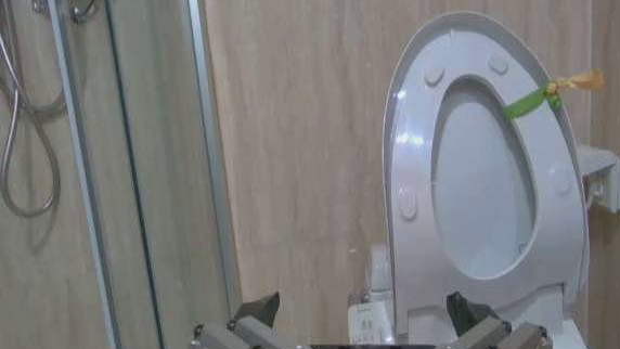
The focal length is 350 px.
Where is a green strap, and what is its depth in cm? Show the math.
Pixel: (533, 100)
Endpoints: (504, 107), (558, 96)
Size in the image = sqrt((558 - 504)**2 + (107 - 96)**2) = 55 px
Physical size ~ 10.2 cm
Depth = focal length * physical size / size in the image = 350 * 10.2 / 55 = 64.9 cm
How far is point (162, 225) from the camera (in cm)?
73.8
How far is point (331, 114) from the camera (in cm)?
97.3
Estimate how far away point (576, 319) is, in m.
1.066
